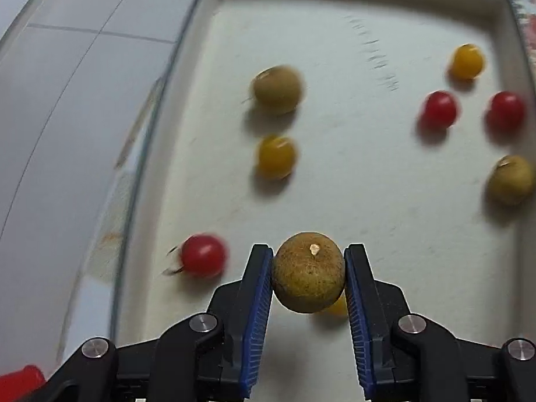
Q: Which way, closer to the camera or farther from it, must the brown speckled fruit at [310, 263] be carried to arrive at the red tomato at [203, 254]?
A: farther
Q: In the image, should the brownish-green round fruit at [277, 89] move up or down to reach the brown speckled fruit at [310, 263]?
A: down
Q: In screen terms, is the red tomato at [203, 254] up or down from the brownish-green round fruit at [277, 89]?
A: down
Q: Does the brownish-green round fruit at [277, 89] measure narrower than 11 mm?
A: no
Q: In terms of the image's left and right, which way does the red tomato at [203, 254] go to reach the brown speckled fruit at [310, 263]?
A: right
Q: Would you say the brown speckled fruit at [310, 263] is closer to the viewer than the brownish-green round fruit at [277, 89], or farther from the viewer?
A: closer
